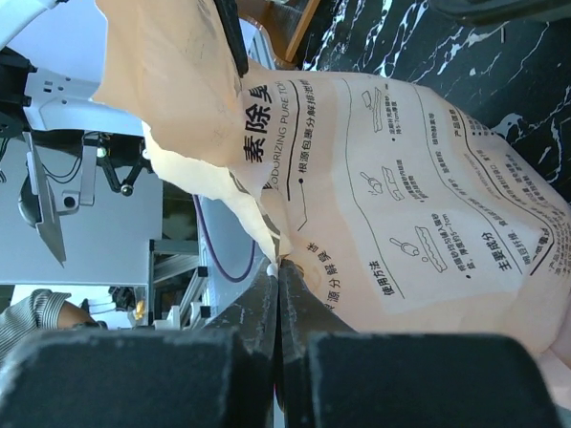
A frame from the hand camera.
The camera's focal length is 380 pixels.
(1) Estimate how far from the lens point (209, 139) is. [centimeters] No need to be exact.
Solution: 14 centimetres.
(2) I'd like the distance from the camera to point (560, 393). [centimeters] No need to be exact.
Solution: 20 centimetres.
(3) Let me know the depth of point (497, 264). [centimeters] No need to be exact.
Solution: 17 centimetres.
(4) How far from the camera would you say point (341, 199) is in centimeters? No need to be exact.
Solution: 18 centimetres.
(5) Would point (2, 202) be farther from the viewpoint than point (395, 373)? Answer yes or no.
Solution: Yes.
